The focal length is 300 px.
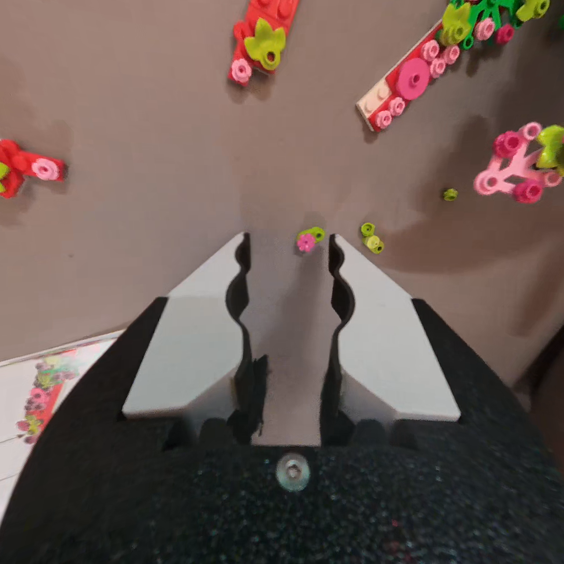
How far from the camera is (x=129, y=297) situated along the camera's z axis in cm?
15.4

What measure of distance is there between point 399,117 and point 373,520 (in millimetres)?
162

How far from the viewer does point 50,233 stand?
0.13 m

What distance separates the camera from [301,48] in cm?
11.9

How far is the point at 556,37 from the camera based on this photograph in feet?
0.47

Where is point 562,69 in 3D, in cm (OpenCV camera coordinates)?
(15.6, -11.9, 15.4)

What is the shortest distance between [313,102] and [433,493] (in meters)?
0.14

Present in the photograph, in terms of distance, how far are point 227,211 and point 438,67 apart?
0.12m

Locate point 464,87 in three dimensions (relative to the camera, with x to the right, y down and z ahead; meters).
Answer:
(0.095, -0.102, 0.145)

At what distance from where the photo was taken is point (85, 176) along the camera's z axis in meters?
0.12

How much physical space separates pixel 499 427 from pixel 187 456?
61mm

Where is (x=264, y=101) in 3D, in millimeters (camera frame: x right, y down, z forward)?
(-7, -80, 126)

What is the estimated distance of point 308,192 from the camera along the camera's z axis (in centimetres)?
15.2

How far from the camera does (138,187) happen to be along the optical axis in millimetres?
130

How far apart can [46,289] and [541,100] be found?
0.28 m

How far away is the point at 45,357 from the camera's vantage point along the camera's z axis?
156 millimetres

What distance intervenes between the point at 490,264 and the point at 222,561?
241 millimetres

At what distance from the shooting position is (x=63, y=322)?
5.94 inches
